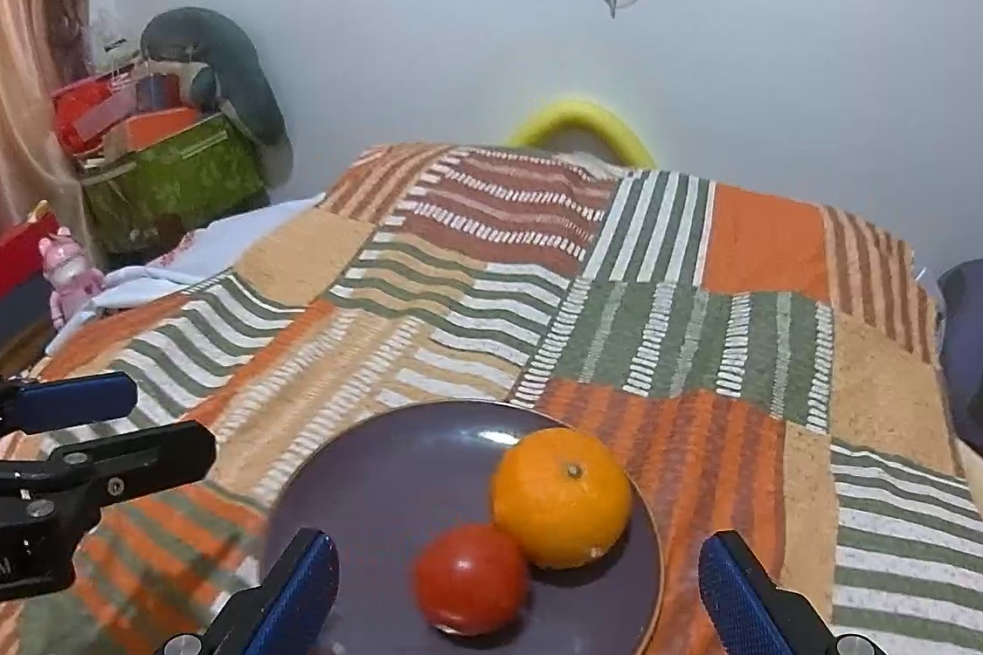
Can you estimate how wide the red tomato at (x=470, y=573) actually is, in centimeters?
I'd say 4.7 centimeters.
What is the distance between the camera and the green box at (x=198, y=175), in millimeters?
1234 millimeters or so.
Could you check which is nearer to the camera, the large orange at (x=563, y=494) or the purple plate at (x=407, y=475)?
The nearer one is the large orange.
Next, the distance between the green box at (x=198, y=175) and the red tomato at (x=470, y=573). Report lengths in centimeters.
My estimate is 151.9 centimeters.
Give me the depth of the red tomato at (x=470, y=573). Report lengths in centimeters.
Approximately 20.7 centimeters.
